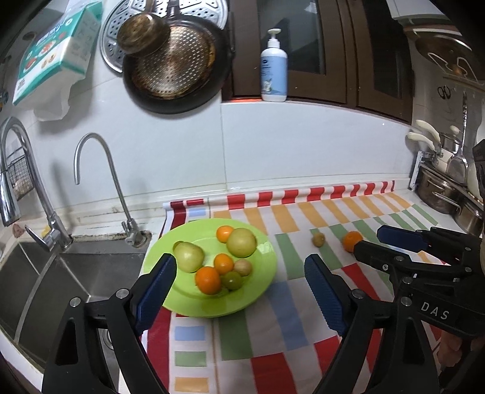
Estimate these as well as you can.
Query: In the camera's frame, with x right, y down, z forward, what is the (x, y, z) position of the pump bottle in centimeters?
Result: (7.3, -29.1, 32.2)
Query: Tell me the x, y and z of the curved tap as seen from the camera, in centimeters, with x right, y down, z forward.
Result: (-23.8, -5.3, 29.4)
